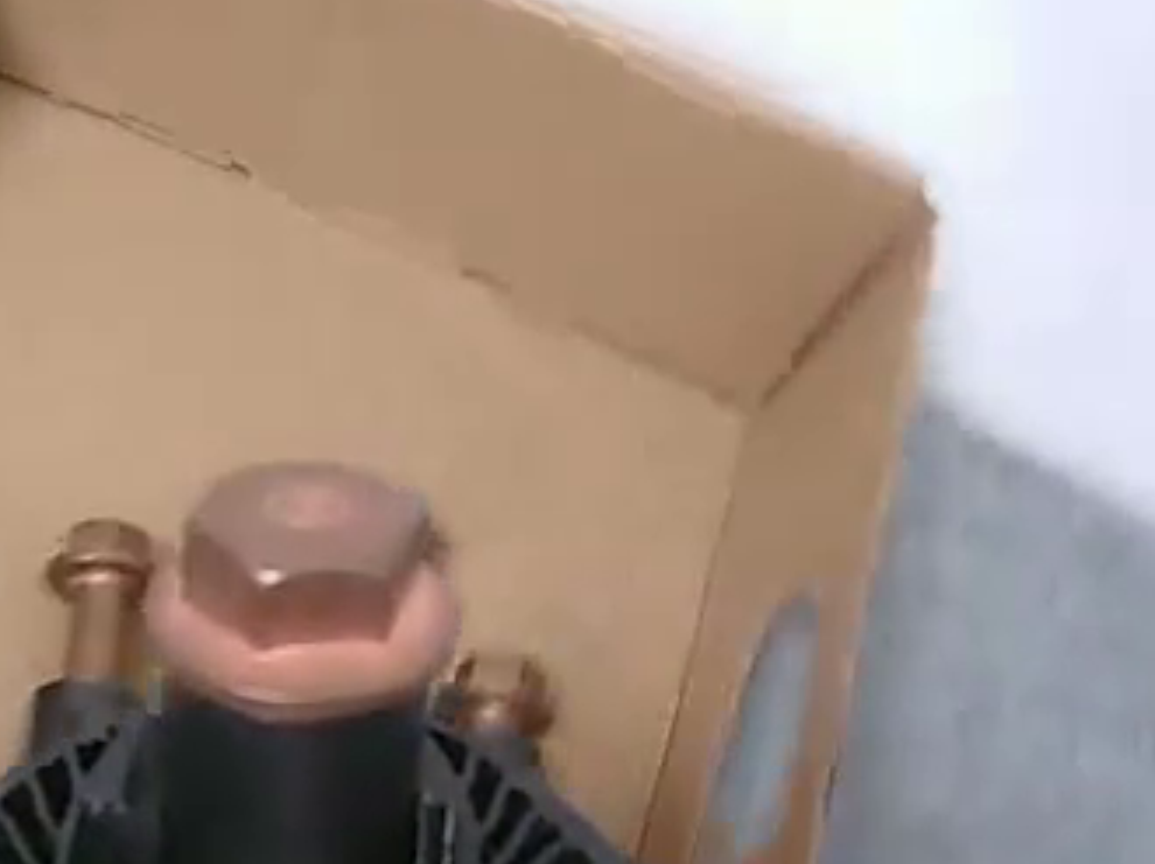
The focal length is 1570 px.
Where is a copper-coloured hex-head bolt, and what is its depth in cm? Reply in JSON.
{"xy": [106, 557], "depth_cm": 26.8}
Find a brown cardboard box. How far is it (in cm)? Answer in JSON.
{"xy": [89, 173], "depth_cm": 32.9}
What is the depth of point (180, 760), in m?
0.112
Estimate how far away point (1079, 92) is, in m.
0.302
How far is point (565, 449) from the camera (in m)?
0.323
